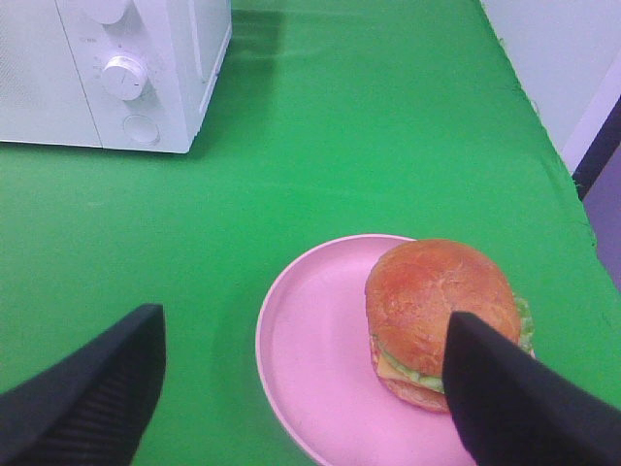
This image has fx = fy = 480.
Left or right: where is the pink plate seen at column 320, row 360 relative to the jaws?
Right.
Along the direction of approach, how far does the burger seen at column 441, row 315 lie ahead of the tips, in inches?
Approx. 6.3 in.
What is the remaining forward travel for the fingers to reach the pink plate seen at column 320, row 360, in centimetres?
Approx. 20.7 cm.
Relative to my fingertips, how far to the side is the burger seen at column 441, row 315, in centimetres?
Right 8.6 cm.
